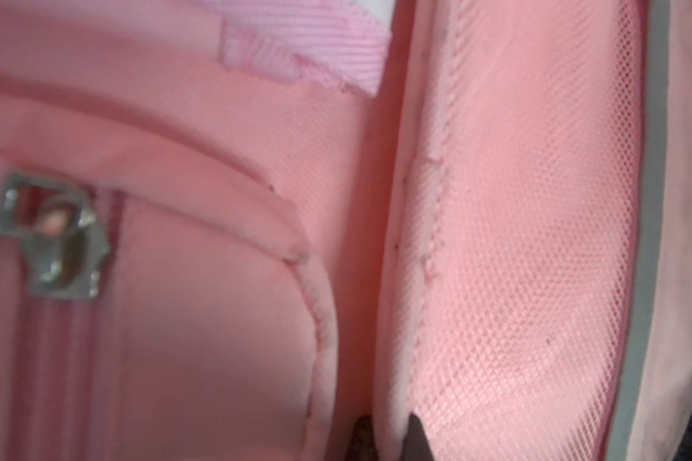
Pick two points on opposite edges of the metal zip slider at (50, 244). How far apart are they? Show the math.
Physical span ~ 1.7 cm
Edge pixels: (41, 297), (62, 181)
Span in the image = sqrt((62 - 41)**2 + (297 - 181)**2) = 118 px
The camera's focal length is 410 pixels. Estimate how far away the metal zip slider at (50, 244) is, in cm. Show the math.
Distance from the camera = focal length * physical span / span in the image = 410 * 1.7 / 118 = 5.9 cm
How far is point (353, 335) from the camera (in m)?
0.09
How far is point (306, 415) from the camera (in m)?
0.08
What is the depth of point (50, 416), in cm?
6.3
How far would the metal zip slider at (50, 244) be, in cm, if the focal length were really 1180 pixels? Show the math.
Distance from the camera = focal length * physical span / span in the image = 1180 * 1.7 / 118 = 17.0 cm
